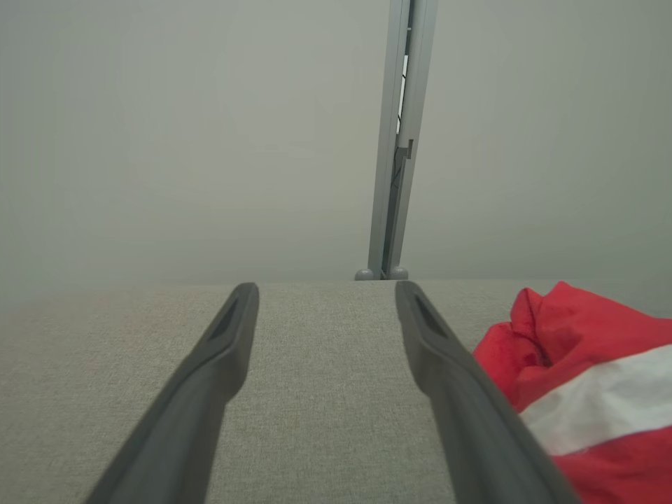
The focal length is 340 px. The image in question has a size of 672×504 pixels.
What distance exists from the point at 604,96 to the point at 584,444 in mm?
690

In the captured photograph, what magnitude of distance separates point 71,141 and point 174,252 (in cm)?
25.5

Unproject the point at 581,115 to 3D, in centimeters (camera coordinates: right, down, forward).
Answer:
(44.6, -25.0, 62.7)

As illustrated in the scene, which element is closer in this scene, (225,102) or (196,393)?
(196,393)

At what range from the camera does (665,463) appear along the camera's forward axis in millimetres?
144

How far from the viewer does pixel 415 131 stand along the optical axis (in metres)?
0.627

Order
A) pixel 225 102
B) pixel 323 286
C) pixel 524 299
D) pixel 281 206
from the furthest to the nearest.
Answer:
1. pixel 281 206
2. pixel 225 102
3. pixel 323 286
4. pixel 524 299

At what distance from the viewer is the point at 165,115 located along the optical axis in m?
0.577

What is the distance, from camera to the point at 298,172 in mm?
632

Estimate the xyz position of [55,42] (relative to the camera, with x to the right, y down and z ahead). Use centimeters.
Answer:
(-43.6, -32.7, 52.1)

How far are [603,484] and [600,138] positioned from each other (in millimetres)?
702

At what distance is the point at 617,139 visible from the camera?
647mm

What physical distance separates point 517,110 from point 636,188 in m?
0.321

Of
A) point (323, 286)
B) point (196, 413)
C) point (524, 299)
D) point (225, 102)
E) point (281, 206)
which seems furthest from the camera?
point (281, 206)

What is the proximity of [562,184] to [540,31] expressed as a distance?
280 millimetres

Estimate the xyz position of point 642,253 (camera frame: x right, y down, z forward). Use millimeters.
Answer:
(687, 2, 757)

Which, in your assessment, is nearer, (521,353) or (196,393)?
(196,393)

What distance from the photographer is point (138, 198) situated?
63.3 centimetres

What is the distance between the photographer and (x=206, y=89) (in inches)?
22.30

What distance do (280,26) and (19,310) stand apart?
0.523 metres

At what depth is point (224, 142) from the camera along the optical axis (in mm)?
602

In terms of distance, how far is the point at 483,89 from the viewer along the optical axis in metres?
0.603

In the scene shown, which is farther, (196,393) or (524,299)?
(524,299)
